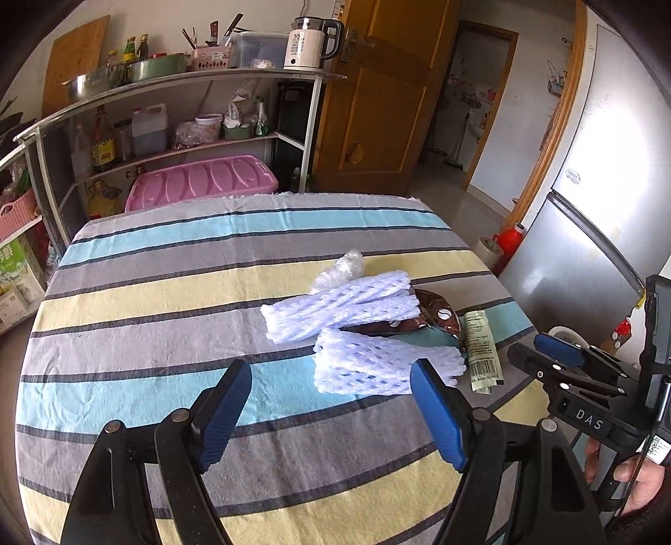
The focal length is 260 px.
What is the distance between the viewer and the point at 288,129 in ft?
3.39

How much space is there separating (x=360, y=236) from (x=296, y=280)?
118 mm

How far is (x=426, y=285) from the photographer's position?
272 mm

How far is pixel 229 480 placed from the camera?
116 millimetres

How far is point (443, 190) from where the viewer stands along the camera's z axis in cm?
209.5

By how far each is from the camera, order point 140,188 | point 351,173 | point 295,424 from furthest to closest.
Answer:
1. point 351,173
2. point 140,188
3. point 295,424

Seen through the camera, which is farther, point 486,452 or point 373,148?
point 373,148

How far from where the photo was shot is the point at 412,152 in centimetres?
142.6

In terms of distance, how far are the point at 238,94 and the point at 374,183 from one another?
0.95m

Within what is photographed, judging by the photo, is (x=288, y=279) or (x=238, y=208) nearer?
(x=288, y=279)

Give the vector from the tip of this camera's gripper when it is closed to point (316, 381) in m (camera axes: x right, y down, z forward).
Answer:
(-0.011, 0.025, 0.038)

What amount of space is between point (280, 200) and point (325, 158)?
95.2 cm

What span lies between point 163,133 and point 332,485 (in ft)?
3.91

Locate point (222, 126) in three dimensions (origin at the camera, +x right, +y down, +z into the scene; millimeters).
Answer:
(-493, -747, 902)

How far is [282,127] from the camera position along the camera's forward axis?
105.3cm

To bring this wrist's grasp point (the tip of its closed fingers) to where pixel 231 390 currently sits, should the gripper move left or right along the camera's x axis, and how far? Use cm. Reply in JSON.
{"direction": "left", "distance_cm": 3.9}

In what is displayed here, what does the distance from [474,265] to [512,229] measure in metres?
1.04

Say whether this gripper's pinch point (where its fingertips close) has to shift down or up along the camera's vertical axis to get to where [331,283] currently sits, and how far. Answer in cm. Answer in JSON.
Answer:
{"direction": "up", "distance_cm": 4.3}

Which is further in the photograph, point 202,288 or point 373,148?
point 373,148

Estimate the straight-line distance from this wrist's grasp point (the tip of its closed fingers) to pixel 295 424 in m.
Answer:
0.06

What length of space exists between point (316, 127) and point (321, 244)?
101.6 centimetres

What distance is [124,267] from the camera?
0.21m

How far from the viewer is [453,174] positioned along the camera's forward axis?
8.870 feet

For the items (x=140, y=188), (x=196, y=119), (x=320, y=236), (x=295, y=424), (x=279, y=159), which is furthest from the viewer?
(x=279, y=159)

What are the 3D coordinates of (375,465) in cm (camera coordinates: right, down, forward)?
(2.8, 11.3, 14.0)

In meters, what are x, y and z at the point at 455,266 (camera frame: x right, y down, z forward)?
(0.161, -0.036, 0.312)

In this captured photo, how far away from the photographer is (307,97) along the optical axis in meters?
0.96
